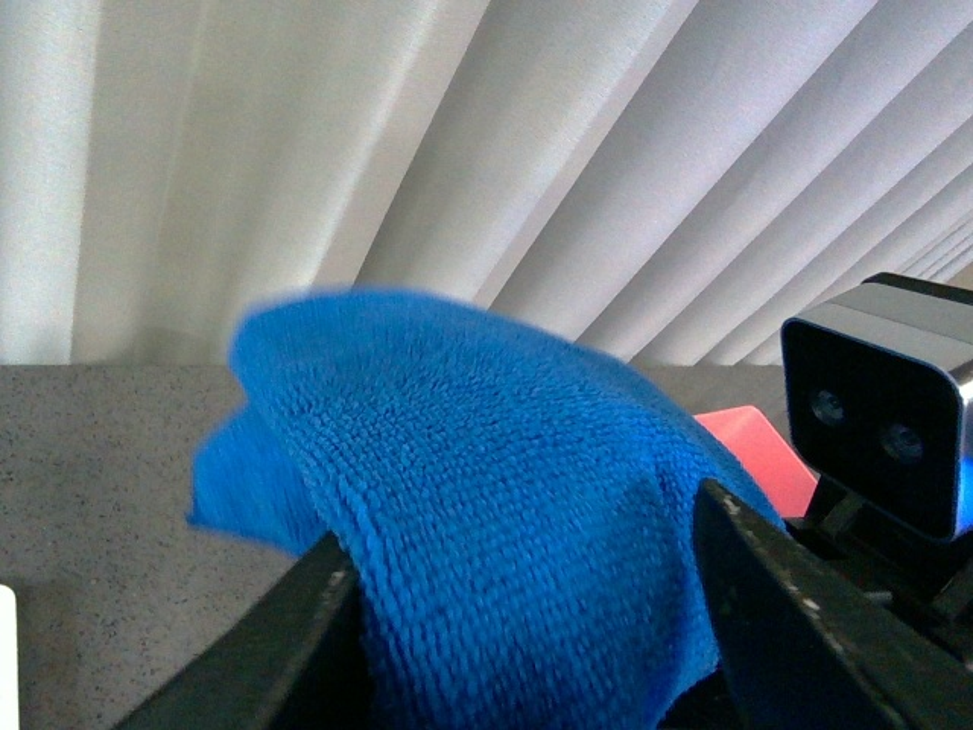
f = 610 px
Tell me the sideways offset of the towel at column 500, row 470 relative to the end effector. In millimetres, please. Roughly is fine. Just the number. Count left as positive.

+7

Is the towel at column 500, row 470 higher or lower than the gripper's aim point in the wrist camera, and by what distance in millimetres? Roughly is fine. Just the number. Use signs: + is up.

+11

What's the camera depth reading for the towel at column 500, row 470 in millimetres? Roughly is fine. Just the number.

92

